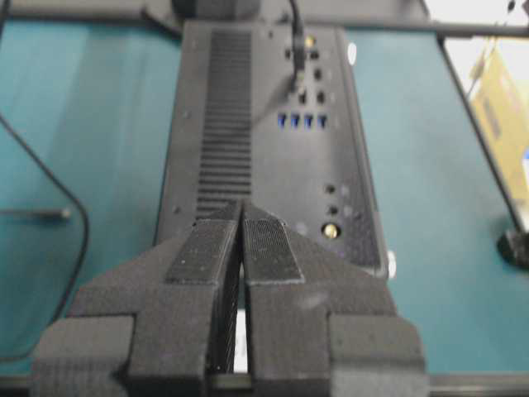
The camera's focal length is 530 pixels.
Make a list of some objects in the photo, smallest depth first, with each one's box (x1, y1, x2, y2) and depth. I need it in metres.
- black plastic part: [157, 22, 388, 278], 0.325 m
- black cable: [289, 0, 305, 84], 0.337 m
- black plastic part: [292, 35, 306, 76], 0.342 m
- metal rod: [0, 208, 71, 221], 0.507 m
- black plastic part: [498, 230, 529, 270], 0.513 m
- metal rod: [305, 16, 529, 38], 0.781 m

